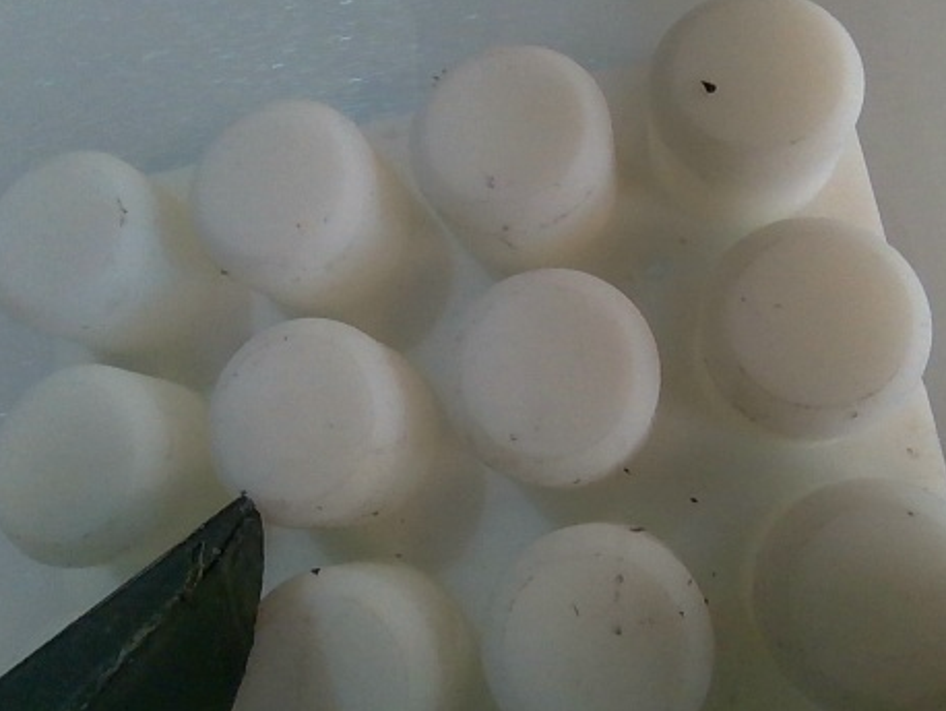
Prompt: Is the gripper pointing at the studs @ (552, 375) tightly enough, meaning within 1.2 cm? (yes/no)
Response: No.

